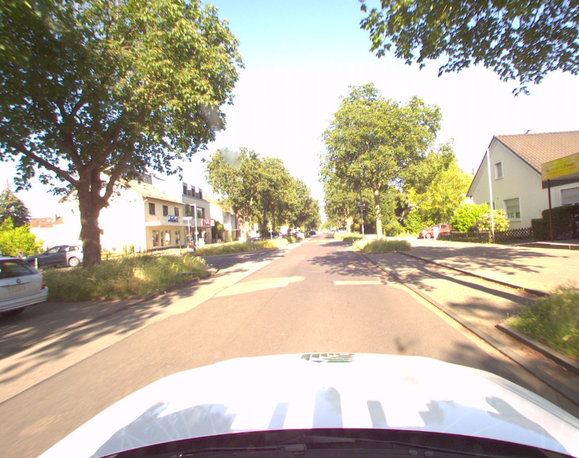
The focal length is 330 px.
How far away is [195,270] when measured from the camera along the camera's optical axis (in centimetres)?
1348

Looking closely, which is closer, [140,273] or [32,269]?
[32,269]

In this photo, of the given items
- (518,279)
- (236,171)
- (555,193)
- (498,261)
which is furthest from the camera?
(236,171)

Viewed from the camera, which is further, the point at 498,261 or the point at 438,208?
the point at 438,208

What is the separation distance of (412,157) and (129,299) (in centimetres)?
1777

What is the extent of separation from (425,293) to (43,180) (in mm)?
15016

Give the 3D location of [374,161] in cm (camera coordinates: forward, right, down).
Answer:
(2231, 600, -463)

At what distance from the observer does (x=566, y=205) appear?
13.3 meters

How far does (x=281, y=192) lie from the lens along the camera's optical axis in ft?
133

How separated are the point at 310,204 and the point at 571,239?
5903 centimetres

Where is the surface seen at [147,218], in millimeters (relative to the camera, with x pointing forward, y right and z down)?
(38510, -15517, -1143)

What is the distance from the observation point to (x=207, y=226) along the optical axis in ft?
197

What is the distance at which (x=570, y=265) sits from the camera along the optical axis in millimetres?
8036

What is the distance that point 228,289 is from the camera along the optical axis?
961 centimetres

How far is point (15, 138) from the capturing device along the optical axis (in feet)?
28.4

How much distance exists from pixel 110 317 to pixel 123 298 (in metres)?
2.00

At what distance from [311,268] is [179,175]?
272 inches

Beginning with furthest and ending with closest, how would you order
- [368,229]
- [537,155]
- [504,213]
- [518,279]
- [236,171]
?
[368,229] → [236,171] → [504,213] → [537,155] → [518,279]

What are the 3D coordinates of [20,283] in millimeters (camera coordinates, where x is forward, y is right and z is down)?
(7478, -5528, 1125)

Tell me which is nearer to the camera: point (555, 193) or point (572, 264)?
point (572, 264)

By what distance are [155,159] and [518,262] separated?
1387 cm

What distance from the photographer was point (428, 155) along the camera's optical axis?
20.1 metres

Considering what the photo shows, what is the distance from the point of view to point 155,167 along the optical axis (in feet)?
47.1
